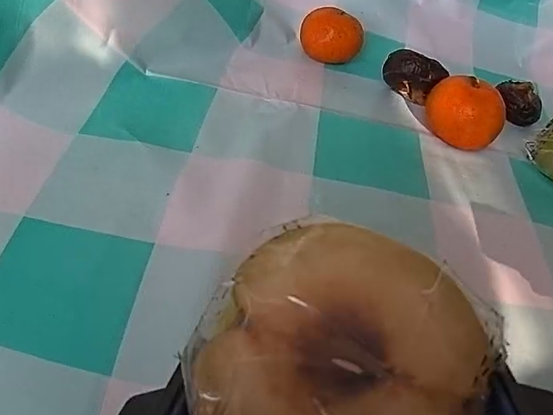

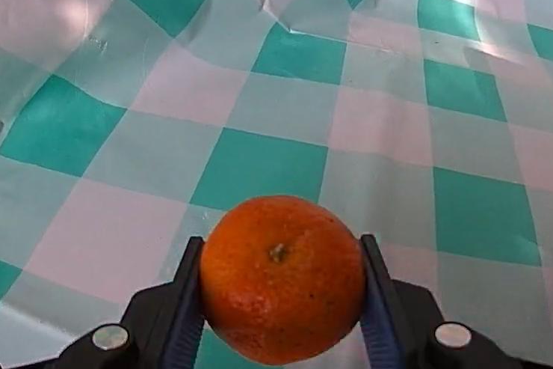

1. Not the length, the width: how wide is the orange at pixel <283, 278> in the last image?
About 3.6 centimetres across.
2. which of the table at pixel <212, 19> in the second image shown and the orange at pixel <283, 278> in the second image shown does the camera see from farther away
The table, I'd say.
